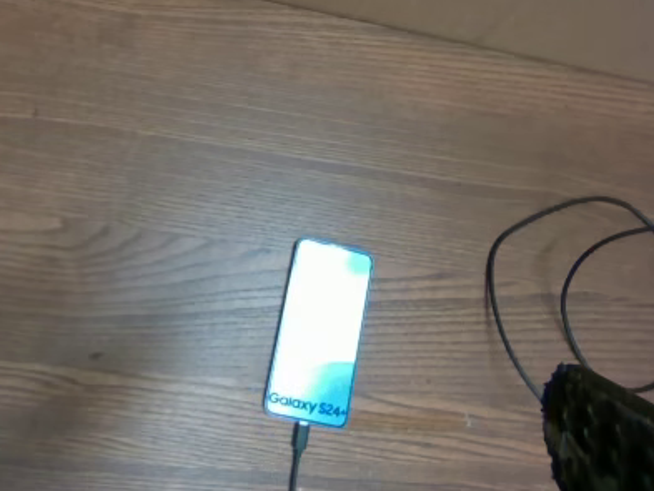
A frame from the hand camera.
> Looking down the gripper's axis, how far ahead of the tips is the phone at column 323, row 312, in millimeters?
328
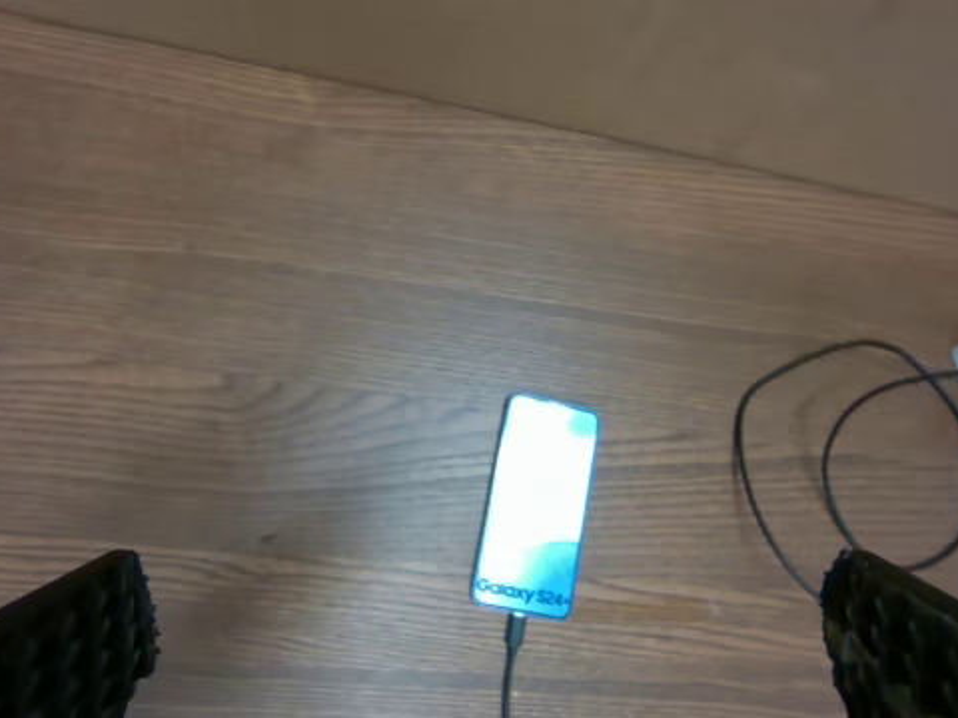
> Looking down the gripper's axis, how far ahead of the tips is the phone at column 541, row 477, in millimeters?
333
